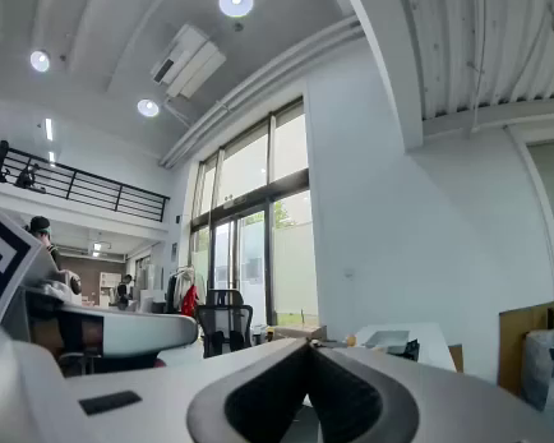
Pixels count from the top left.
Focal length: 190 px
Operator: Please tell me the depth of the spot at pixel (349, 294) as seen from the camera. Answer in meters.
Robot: The camera is separated from the spot at pixel (349, 294) by 1.74 m.
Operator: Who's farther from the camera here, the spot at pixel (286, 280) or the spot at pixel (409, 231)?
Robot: Of the spot at pixel (286, 280) and the spot at pixel (409, 231), the one sitting further away is the spot at pixel (286, 280).
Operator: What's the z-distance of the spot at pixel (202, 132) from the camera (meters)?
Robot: The spot at pixel (202, 132) appears at a camera distance of 4.73 m.
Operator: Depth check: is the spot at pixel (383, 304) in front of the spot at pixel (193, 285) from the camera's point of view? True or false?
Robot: True.
